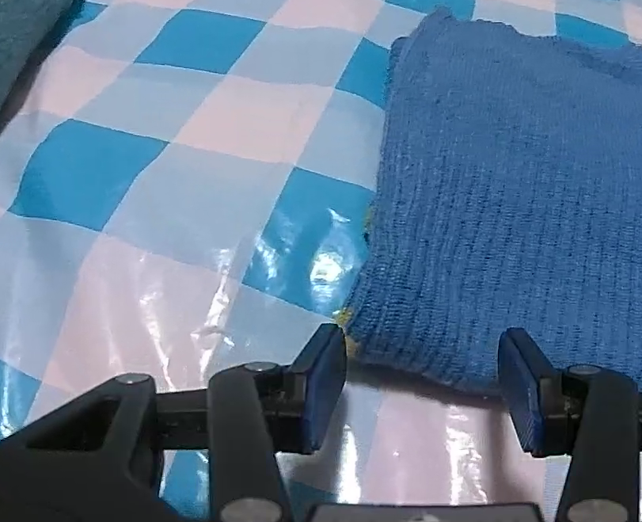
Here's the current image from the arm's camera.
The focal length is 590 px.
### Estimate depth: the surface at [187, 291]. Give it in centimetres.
20 cm

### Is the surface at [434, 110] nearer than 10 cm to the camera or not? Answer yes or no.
no

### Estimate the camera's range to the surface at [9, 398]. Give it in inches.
7 in

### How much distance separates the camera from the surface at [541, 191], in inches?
8 in

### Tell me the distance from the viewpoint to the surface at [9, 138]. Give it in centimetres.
25 cm

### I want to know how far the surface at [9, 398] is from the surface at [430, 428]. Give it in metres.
0.14 m

